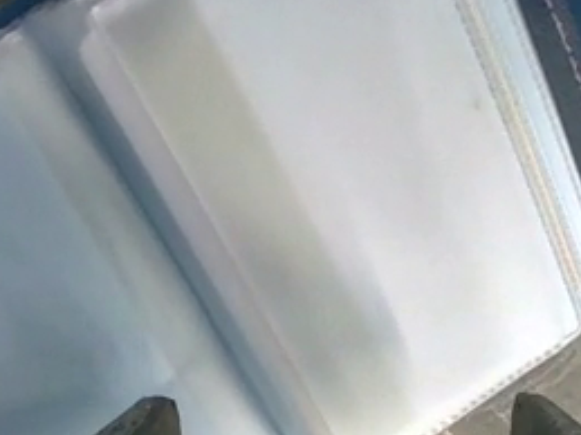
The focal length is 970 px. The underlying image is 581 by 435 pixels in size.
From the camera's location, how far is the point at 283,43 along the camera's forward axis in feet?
0.49

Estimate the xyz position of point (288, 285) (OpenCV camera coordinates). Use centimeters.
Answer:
(0.0, 1.1, 15.9)

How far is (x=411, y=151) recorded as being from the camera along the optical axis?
16.0 centimetres

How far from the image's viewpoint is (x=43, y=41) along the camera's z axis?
5.54 inches

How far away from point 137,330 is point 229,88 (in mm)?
40

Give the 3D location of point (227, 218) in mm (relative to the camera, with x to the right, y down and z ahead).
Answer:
(-10, 0, 153)

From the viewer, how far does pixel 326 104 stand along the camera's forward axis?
153 millimetres

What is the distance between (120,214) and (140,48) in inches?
0.97

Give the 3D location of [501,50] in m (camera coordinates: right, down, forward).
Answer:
(0.036, -0.028, 0.165)

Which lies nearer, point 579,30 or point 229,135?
point 229,135

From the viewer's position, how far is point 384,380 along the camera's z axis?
0.16 metres

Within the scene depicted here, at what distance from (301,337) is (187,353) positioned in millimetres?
19

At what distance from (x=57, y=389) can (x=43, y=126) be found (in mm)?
39

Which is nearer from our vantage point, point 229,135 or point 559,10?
point 229,135

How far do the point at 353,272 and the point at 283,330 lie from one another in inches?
0.59

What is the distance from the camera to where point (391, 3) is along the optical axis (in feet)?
0.50

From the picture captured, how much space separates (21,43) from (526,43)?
8.2cm

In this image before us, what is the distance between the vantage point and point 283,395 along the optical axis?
0.529ft

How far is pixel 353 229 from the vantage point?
160 millimetres

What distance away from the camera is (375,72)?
0.15m
